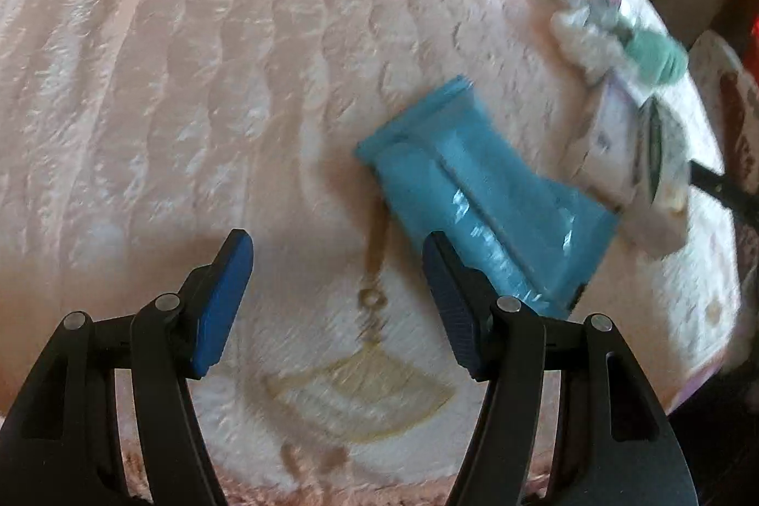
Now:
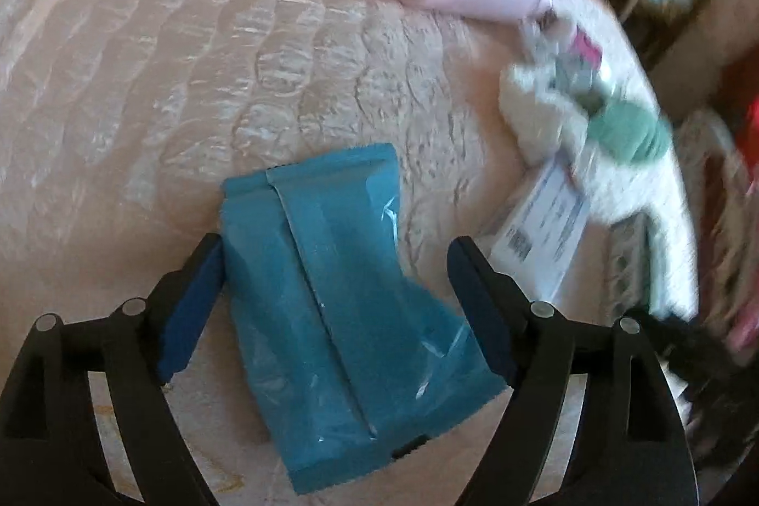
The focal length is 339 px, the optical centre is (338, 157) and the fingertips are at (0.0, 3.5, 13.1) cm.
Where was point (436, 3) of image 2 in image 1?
out of view
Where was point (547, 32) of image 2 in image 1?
out of view
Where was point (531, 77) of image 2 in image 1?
[573, 19]
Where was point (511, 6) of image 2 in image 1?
out of view
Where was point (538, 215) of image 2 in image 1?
[609, 120]
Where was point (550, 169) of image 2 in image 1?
[608, 85]
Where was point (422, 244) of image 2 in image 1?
[537, 158]
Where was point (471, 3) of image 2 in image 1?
out of view
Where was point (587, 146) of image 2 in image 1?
[627, 67]
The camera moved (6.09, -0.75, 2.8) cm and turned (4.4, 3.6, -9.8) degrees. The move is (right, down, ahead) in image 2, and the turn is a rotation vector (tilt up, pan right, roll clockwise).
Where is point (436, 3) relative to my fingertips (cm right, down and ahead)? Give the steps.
In image 1: out of view, so can't triangulate
Depth by eye: about 19.9 cm
Right of the camera: about 6.5 cm
Down from the camera: about -10.1 cm
From the fingertips = (right, down, depth) - fingertips = (6.5, -10.1, 19.9) - (0.0, 3.5, 13.1) = (6.5, -13.6, 6.8) cm
Between the fingers? no
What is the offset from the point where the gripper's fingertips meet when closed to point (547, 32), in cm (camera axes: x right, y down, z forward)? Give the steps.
In image 1: out of view, so can't triangulate
Depth by eye: about 23.3 cm
Right of the camera: about 17.7 cm
Down from the camera: about -10.6 cm
From the fingertips = (right, down, depth) - fingertips = (17.7, -10.6, 23.3) - (0.0, 3.5, 13.1) = (17.7, -14.1, 10.2) cm
Between the fingers? no
